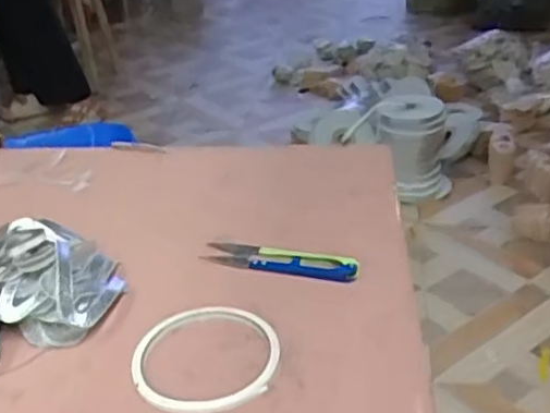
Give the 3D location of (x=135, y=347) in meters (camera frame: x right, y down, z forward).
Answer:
(-0.089, 0.089, 0.438)

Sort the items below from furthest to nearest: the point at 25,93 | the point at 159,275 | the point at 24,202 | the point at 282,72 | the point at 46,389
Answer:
the point at 282,72 → the point at 25,93 → the point at 24,202 → the point at 159,275 → the point at 46,389

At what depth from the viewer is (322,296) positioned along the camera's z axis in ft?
1.572

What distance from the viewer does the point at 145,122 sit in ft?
7.760

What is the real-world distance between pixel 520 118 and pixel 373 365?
2.171 metres

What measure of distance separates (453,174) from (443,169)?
3.3cm

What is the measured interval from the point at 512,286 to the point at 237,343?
1.387 meters

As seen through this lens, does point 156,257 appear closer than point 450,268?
Yes

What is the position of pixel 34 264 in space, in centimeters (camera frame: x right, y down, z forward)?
(-16.4, 3.9, 46.9)

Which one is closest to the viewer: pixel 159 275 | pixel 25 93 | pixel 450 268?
pixel 159 275

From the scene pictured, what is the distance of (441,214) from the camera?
193.5cm

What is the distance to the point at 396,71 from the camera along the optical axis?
2673mm

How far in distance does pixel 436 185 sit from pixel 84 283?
1624mm

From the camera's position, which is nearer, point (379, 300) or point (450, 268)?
point (379, 300)

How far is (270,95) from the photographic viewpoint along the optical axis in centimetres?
269.4

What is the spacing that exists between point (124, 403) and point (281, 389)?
9.0 centimetres

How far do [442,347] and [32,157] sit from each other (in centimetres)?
111.1

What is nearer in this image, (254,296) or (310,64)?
(254,296)

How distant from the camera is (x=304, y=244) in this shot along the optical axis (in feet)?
1.718

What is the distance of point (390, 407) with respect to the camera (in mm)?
391

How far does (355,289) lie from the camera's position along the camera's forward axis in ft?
1.574

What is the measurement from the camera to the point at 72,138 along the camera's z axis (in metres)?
1.926

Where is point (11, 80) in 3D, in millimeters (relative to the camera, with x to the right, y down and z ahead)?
(-935, -449, 2434)
